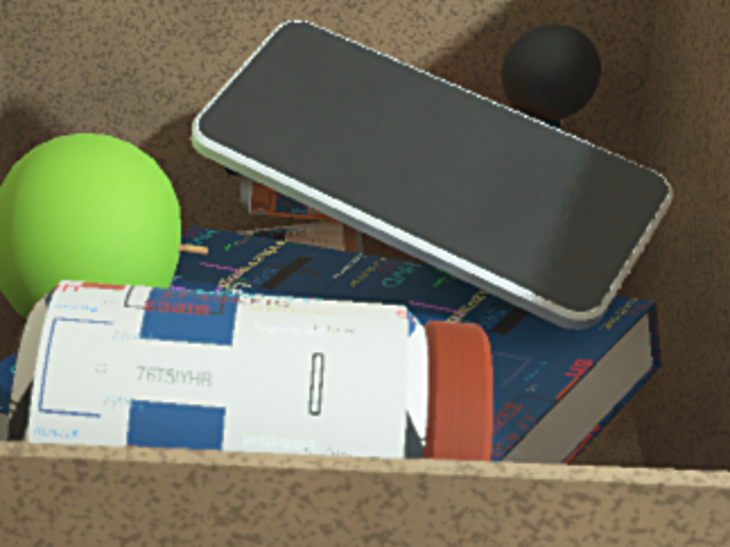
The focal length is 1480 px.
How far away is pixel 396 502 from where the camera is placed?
12.07 inches

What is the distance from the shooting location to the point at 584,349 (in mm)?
471

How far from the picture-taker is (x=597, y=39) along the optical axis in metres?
0.678

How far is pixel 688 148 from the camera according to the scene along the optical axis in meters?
0.599

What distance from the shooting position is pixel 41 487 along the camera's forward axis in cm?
30.6

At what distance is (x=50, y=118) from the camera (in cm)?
69.7
